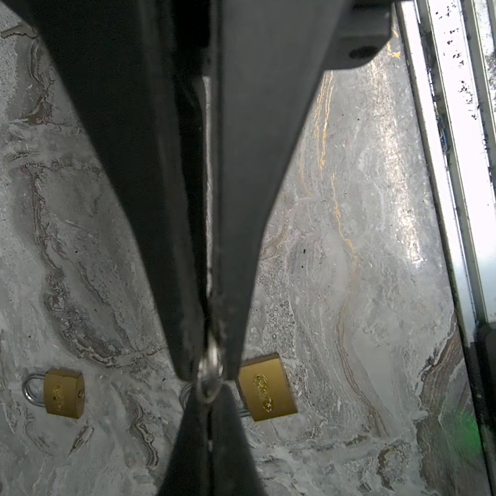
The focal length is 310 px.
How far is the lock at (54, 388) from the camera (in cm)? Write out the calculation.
Physical size ≈ 4.9 cm
Edge pixels: (50, 413), (58, 368)
Size in pixels = √((58 - 50)² + (413 - 368)²) = 46 px
Depth = focal length · physical size / size in pixels = 310 · 4.9 / 46 = 33.0 cm
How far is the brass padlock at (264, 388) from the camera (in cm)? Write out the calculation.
Physical size ≈ 5.8 cm
Edge pixels: (255, 359), (274, 417)
Size in pixels = √((274 - 255)² + (417 - 359)²) = 61 px
Depth = focal length · physical size / size in pixels = 310 · 5.8 / 61 = 29.5 cm
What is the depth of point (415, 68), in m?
0.255
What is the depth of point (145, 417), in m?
0.351
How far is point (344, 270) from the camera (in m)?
0.289
